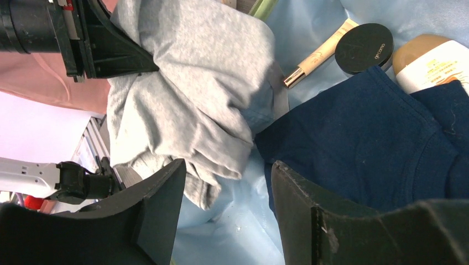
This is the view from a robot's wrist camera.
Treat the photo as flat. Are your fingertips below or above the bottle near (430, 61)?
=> below
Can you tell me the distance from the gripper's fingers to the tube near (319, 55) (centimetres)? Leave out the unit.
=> 23.5
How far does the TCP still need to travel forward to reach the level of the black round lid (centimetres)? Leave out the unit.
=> 17.8
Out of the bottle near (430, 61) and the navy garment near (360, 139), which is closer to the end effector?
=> navy garment
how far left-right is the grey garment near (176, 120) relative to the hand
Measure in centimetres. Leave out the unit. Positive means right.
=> -5.6
